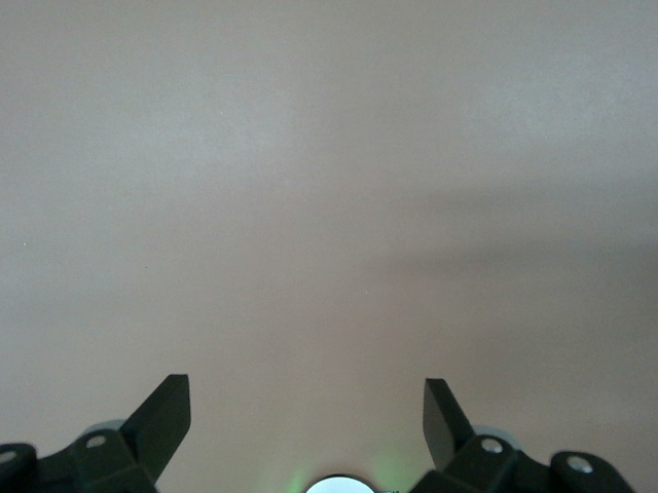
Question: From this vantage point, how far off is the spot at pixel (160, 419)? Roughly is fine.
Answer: Estimated at 13 centimeters.

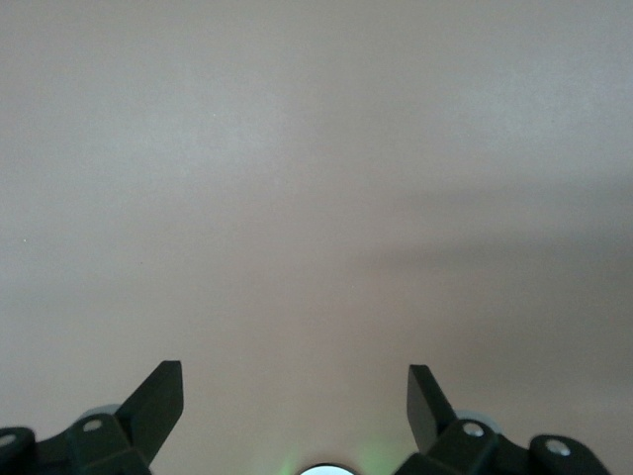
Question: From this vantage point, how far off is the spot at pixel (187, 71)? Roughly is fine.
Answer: Estimated at 57 centimeters.

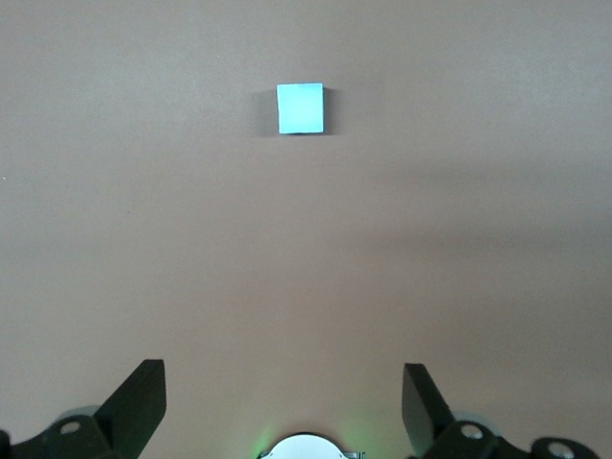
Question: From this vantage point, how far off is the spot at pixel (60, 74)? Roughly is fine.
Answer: Estimated at 58 centimeters.

